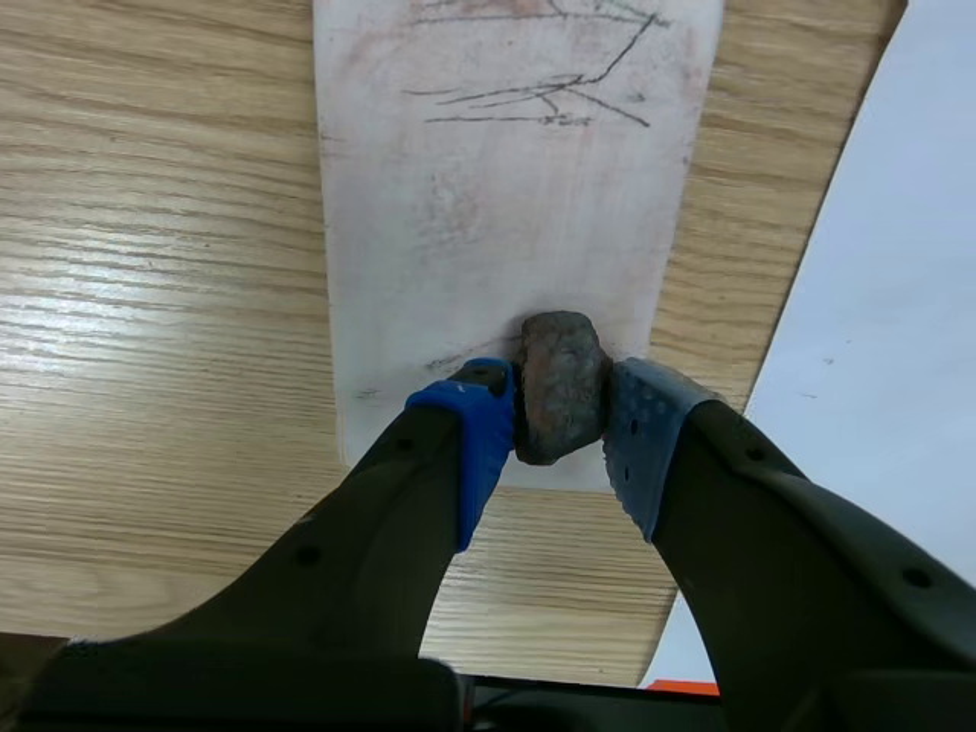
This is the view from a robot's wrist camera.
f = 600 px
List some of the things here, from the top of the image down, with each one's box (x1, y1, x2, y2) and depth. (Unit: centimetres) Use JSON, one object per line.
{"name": "white paper sheet", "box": [650, 0, 976, 679], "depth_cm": 13.2}
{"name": "white paper sheet", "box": [314, 0, 721, 490], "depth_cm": 10.2}

